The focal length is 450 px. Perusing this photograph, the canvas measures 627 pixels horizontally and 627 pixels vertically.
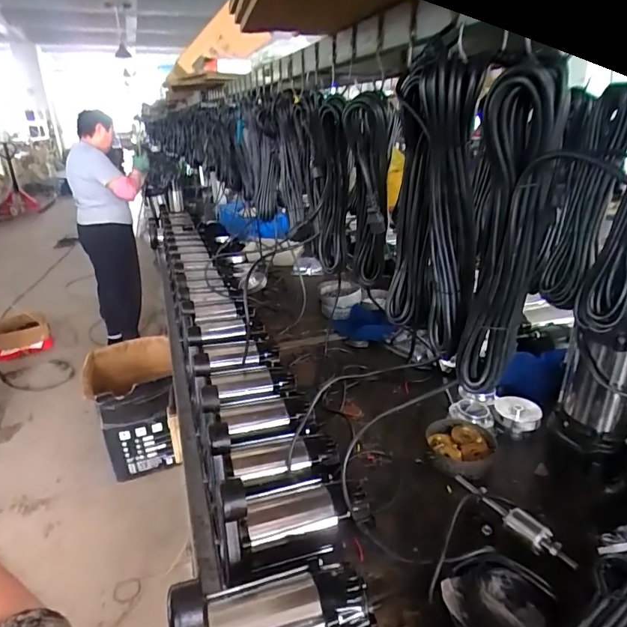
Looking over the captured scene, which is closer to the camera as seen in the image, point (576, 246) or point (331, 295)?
point (576, 246)

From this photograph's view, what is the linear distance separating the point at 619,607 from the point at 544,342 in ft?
2.20

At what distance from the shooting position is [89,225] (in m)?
2.41

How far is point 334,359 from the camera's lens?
3.929ft

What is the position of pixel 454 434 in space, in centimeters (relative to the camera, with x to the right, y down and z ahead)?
(28.5, 24.5, 91.8)

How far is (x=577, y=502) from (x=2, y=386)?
2.65 metres

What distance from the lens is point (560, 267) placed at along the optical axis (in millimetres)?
794

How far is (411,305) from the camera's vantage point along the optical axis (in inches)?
26.95

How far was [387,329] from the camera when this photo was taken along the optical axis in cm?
131.2

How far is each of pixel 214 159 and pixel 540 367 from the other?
167.0cm

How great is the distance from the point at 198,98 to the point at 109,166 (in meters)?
0.60

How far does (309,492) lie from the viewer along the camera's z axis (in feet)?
2.31

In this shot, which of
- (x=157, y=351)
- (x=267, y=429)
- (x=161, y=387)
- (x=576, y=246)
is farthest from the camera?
(x=157, y=351)

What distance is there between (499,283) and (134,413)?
1.61m

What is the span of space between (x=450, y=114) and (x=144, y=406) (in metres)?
1.59

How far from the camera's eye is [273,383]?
100.0 cm

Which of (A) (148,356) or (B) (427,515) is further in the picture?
(A) (148,356)

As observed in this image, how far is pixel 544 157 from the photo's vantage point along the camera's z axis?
1.338ft

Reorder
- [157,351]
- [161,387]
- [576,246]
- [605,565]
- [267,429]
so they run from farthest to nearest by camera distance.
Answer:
[157,351] > [161,387] > [267,429] > [576,246] > [605,565]

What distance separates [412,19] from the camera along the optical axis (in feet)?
2.18

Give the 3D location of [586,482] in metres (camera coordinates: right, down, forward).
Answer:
(0.500, 0.311, 0.830)

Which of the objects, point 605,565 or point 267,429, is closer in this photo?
point 605,565

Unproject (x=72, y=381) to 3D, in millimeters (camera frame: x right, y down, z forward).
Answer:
(-1349, 382, 2525)
